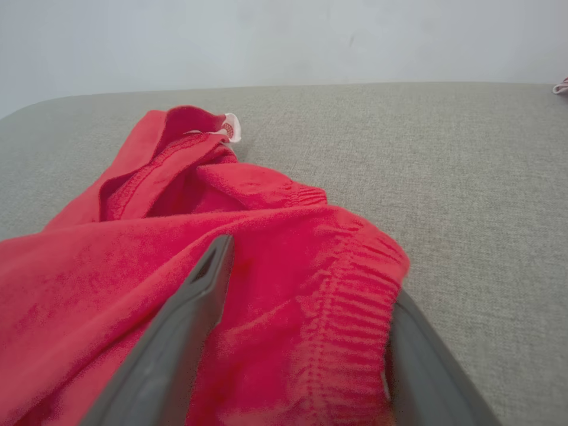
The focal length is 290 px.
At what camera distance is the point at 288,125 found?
262 millimetres

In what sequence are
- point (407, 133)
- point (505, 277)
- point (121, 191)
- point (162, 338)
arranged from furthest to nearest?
point (407, 133) > point (121, 191) > point (505, 277) > point (162, 338)

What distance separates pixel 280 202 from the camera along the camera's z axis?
0.149 metres

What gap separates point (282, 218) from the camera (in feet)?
0.374

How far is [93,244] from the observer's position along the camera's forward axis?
133mm

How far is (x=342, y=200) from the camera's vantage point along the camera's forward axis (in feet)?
0.592

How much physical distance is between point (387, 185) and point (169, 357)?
0.159 meters

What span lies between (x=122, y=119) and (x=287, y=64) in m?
0.268

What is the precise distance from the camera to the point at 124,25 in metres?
0.528

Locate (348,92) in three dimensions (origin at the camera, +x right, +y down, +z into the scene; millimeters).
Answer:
(68, -126, 306)

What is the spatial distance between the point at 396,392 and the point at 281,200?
103 millimetres

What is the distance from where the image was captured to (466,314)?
4.67 inches

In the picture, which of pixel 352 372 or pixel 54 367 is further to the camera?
pixel 54 367

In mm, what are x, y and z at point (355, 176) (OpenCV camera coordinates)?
(49, -25, 194)

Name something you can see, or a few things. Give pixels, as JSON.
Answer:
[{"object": "elastic waistband", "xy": [336, 307]}]

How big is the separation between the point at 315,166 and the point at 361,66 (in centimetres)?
31.6

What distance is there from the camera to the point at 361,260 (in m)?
0.090

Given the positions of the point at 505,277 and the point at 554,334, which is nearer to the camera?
the point at 554,334
